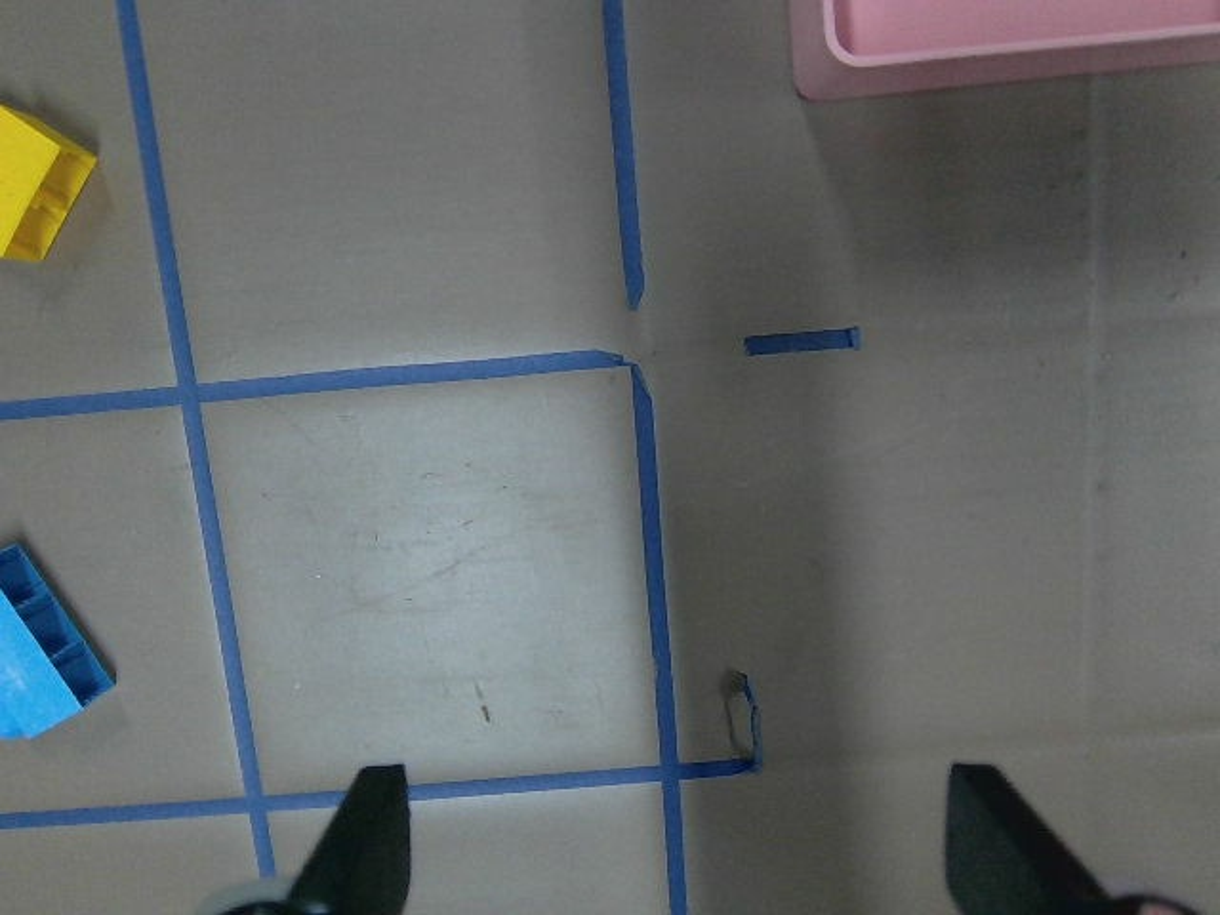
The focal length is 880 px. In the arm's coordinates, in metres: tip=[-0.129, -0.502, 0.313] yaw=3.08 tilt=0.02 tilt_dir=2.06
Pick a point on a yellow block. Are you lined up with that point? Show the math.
Yellow block: pixel (44, 166)
Going straight down, the gripper lands at: (636, 490)
Offset right in the picture ≈ -0.280 m
Offset up in the picture ≈ 0.168 m
Picture right, in the arm's axes = (cos(yaw), sin(yaw)) = (cos(3.08), sin(3.08)) = (-0.998, 0.062)
Picture up, in the arm's axes = (-sin(yaw), cos(yaw)) = (-0.062, -0.998)
Move = offset right · picture right + offset up · picture up = -0.280 · (-0.998, 0.062) + 0.168 · (-0.062, -0.998) = (0.269, -0.185) m
Target = tip + move = (-0.129, -0.502) + (0.269, -0.185) = (0.140, -0.687) m
Length of the move = √(0.269² + (-0.185)²) = 0.326 m
Lined up (within 0.02 m)? 0.326 ≥ 0.02, so no
